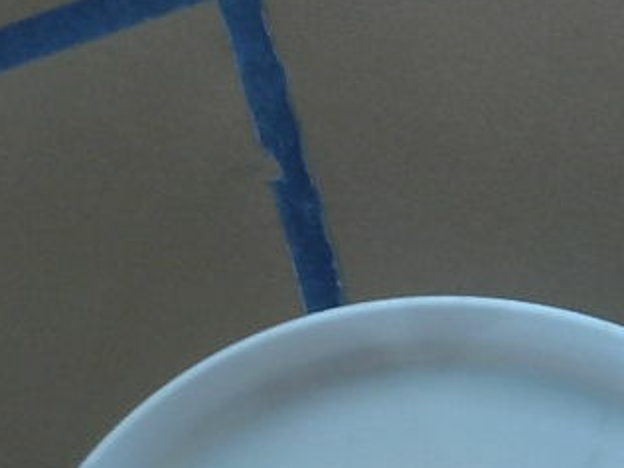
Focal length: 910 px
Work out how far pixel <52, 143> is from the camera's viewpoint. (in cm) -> It's about 20.0 centimeters away.
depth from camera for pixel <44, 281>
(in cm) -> Around 19.9 centimeters.
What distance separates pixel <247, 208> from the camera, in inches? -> 7.6 inches, roughly.
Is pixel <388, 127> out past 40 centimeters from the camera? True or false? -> false
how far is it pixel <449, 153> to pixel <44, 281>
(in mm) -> Approximately 91 millimeters.
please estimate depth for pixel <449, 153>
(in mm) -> Depth: 187 millimeters.
